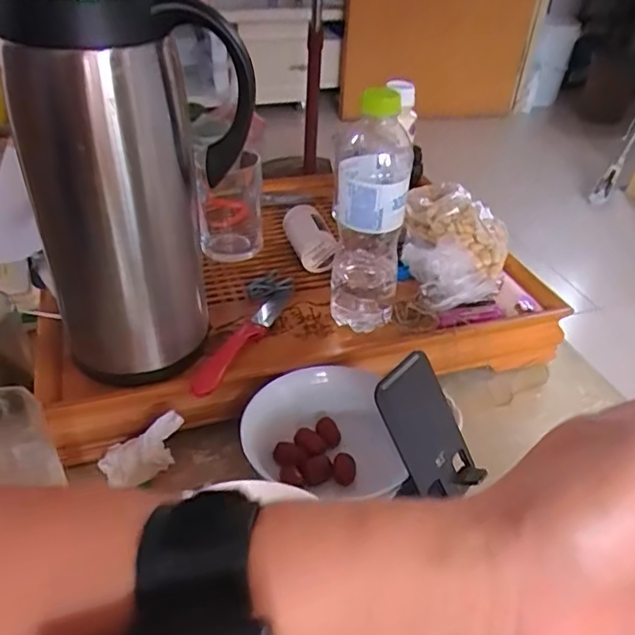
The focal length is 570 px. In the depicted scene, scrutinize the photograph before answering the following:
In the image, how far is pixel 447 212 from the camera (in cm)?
65.6

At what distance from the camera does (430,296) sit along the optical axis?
0.619m

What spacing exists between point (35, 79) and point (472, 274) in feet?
1.404

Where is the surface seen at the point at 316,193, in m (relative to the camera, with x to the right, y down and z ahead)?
(-0.002, -0.177, 0.823)

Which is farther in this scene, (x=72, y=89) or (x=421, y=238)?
(x=421, y=238)

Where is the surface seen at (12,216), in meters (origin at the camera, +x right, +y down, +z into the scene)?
(-0.343, -0.114, 0.644)

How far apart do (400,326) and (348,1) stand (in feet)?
6.582

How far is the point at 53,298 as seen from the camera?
0.594 metres

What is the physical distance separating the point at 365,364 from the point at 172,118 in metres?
0.284

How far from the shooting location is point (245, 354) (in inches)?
21.35

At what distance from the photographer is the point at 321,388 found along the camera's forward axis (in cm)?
54.0

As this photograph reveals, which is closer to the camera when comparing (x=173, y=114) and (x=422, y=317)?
(x=173, y=114)

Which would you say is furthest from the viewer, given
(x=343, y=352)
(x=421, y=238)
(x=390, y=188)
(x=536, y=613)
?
(x=421, y=238)

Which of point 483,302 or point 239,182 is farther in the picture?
point 239,182

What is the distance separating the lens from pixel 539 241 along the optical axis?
2.063 m

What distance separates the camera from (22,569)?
0.183m

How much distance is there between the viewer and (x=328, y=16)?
2.204 meters

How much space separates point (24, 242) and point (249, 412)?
351mm

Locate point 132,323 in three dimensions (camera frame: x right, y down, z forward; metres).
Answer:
(-0.155, 0.005, 0.480)

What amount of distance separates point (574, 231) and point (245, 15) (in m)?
1.551

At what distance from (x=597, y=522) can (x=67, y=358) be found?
0.479 metres

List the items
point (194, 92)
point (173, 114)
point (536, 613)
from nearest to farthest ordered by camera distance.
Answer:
point (536, 613), point (173, 114), point (194, 92)

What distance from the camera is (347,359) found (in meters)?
0.551
